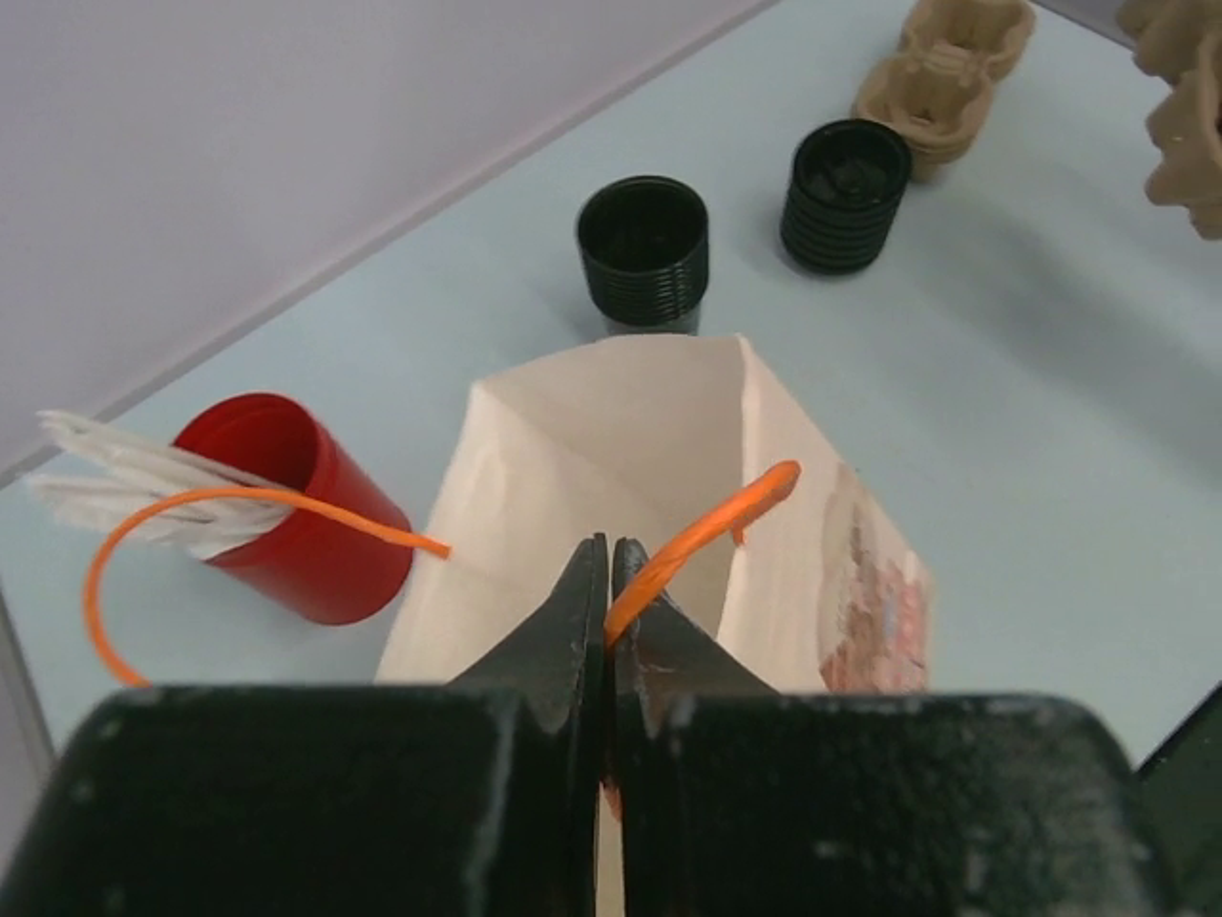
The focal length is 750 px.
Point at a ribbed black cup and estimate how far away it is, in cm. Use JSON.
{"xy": [850, 176], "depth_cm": 59.2}
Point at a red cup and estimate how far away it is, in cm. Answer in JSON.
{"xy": [329, 572], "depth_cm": 47.0}
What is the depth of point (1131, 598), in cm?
48.9
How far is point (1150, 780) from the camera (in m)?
0.437
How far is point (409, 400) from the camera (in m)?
0.626
